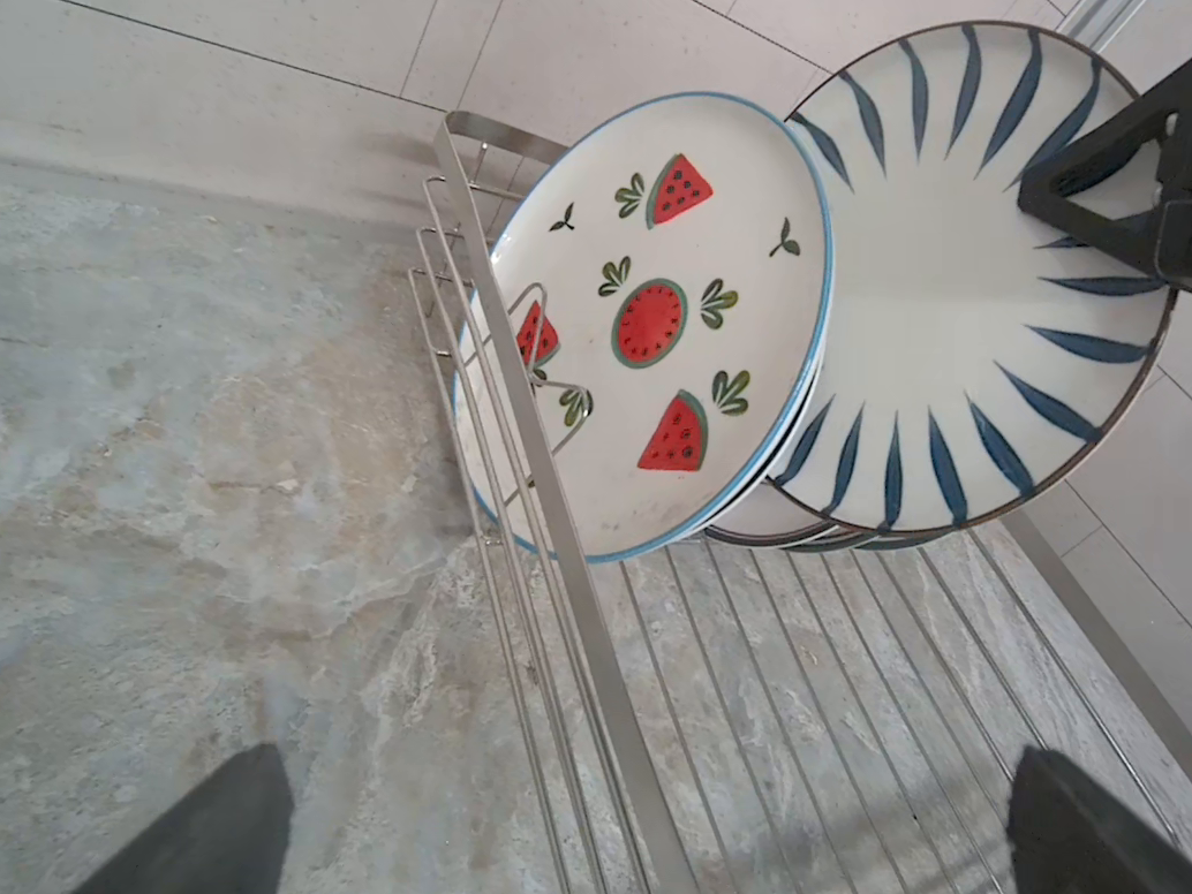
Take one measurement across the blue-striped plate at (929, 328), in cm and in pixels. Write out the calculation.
Real size ≈ 18.8 cm
Edges: (963, 527), (991, 22)
Size in the image = √((991 − 963)² + (527 − 22)²) = 506 px
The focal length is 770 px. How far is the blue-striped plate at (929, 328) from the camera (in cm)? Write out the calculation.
Depth = focal length × real size / size in the image = 770 × 18.8 / 506 = 28.6 cm
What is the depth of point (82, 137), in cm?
40.2
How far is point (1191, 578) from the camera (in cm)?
64.8
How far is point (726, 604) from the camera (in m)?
0.424
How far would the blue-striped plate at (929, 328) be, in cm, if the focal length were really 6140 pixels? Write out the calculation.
Depth = focal length × real size / size in the image = 6140 × 18.8 / 506 = 228.1 cm
